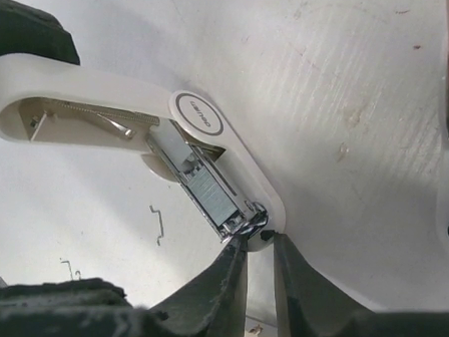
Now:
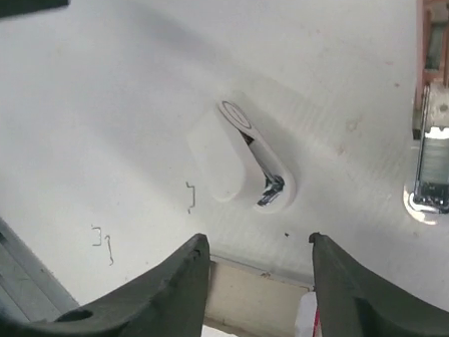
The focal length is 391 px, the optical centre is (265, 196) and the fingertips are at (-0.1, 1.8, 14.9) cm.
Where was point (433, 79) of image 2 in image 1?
out of view
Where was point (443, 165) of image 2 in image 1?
out of view
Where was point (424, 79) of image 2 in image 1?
out of view
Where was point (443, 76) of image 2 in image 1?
out of view
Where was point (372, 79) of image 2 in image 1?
[377, 42]
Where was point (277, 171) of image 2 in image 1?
[256, 194]
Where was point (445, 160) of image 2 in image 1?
out of view
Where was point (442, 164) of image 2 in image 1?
out of view
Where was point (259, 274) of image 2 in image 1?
[249, 329]
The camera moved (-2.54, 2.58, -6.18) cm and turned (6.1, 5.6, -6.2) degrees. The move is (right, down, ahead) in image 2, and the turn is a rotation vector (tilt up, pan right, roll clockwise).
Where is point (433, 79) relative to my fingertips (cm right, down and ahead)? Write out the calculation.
Same point in image 1: out of view, so can't triangulate
Estimated depth ≈ 15.8 cm
Right of the camera = (x − centre x) × depth ÷ focal length = (433 − 265) × 15.8 ÷ 391 = 6.8 cm
Down from the camera = (y − centre y) × depth ÷ focal length = (79 − 196) × 15.8 ÷ 391 = -4.7 cm
Offset = (right, down, depth) − fingertips = (6.8, -4.7, 15.8) − (-0.1, 1.8, 14.9) = (6.9, -6.5, 0.9) cm
Between the fingers? no
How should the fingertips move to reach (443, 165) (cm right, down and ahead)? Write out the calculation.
Same point in image 1: out of view, so can't triangulate
Estimated depth ≈ 16.2 cm
Right of the camera = (x − centre x) × depth ÷ focal length = (443 − 265) × 16.2 ÷ 391 = 7.4 cm
Down from the camera = (y − centre y) × depth ÷ focal length = (165 − 196) × 16.2 ÷ 391 = -1.3 cm
Offset = (right, down, depth) − fingertips = (7.4, -1.3, 16.2) − (-0.1, 1.8, 14.9) = (7.5, -3.1, 1.3) cm
Between the fingers? no
